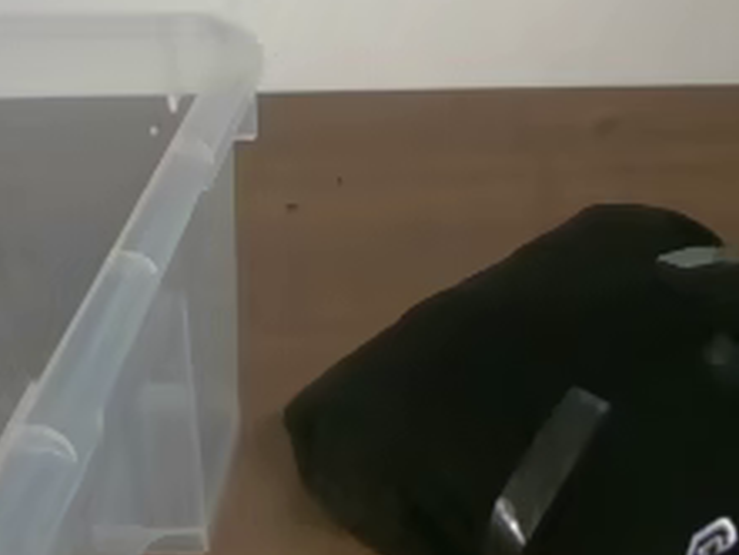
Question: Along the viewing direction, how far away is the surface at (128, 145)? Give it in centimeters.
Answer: around 35.1 centimetres

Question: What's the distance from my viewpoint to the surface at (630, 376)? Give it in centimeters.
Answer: around 31.3 centimetres

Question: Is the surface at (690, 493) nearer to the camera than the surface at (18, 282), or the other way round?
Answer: the surface at (690, 493)

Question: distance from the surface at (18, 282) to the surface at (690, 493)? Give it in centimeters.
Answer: around 22.8 centimetres

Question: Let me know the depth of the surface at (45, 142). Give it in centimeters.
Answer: around 35.0 centimetres

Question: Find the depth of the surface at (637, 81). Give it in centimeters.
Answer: around 61.7 centimetres

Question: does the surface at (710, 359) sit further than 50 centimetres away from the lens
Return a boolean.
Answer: false

